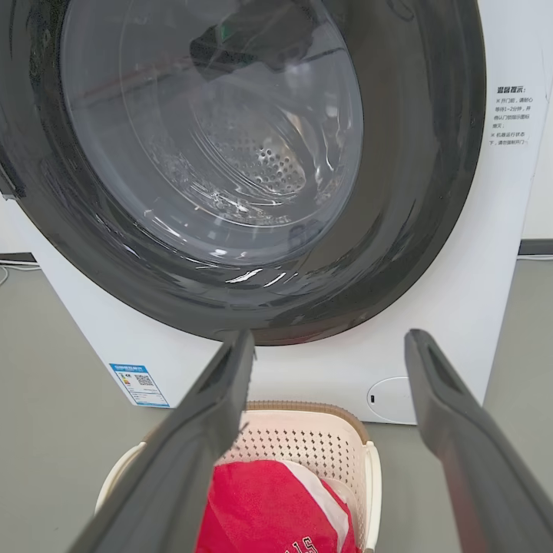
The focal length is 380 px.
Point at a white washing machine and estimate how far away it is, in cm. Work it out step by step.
Pixel: (259, 156)
Edges: (9, 211), (524, 211)
Size in pixels = 524 - 9 = 515 px
Real size ≈ 57.2 cm
Depth = focal length * real size / size in pixels = 380 * 57.2 / 515 = 42.2 cm
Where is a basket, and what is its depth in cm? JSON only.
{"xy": [311, 435], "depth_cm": 50.6}
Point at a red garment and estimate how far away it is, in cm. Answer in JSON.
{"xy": [277, 511], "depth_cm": 45.3}
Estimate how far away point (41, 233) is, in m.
0.439
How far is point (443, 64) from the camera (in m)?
0.268
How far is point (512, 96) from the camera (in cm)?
30.6
